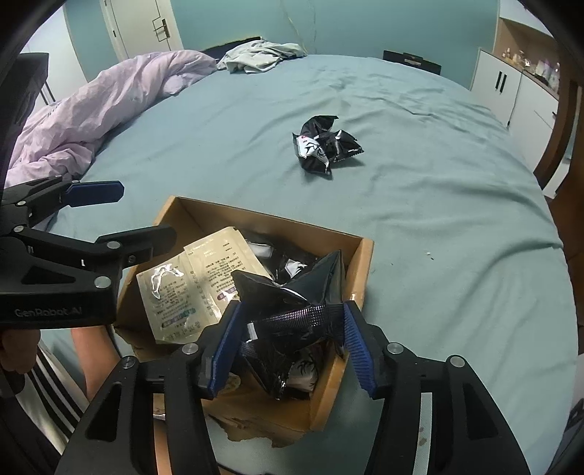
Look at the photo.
closer one? the surface at <377, 141> / the surface at <247, 321>
The surface at <247, 321>
How far is the surface at <377, 141> away from the surface at <163, 147>?
15.7 inches
Give the 3D distance separating the surface at <247, 321> and the surface at <309, 429>.
3.0 inches
Which of the two, the surface at <400, 184> or the surface at <309, 429>, is further from the camera?
The surface at <400, 184>
